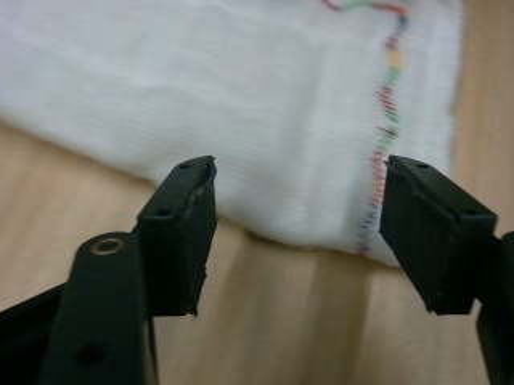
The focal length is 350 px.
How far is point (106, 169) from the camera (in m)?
0.133
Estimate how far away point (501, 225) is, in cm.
12.8
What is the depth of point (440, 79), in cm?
15.5
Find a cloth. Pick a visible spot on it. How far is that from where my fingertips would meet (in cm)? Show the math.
Where the fingertips would meet: pixel (307, 198), depth ≈ 11.2 cm
Cloth: pixel (201, 89), depth ≈ 14.7 cm
Forward = object depth − fingertip depth = 14.7 − 11.2 = 3.5 cm
Right of the fingertips ≈ -4.2 cm
Down from the fingertips ≈ -4.6 cm
Straight-line distance = √(forward² + right² + down²) = √(3.5² + (-4.2)² + (-4.6)²) = 7.1 cm
